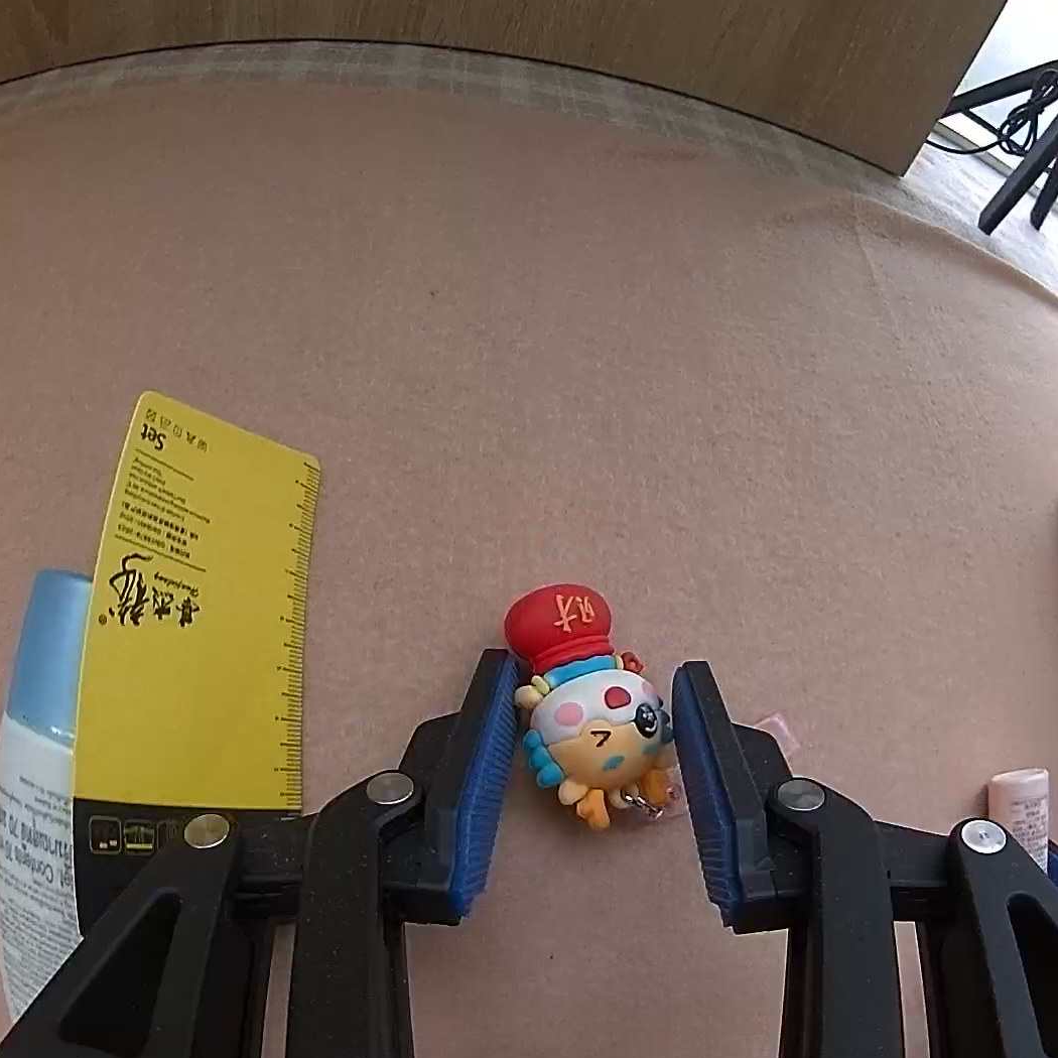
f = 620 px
the cartoon keychain toy distance from lens (metres): 0.11
the yellow ruler card camera distance (metres): 0.09
distance between the cartoon keychain toy at <601, 725> and the yellow ruler card at <197, 621> (metres): 0.07
